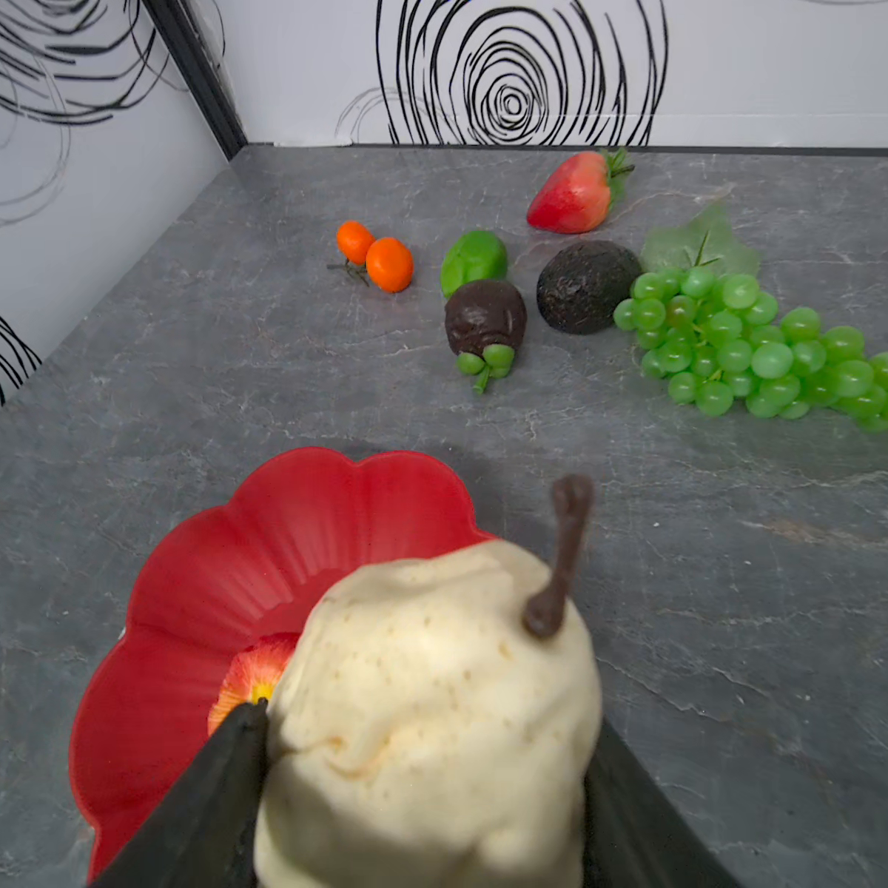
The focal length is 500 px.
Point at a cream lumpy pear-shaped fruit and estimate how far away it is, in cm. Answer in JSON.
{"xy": [436, 713], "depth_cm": 6.9}
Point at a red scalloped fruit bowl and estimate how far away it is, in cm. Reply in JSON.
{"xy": [234, 581], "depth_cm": 32.0}
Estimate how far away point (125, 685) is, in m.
0.278
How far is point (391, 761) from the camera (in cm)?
6.8
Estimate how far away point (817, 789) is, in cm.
21.4
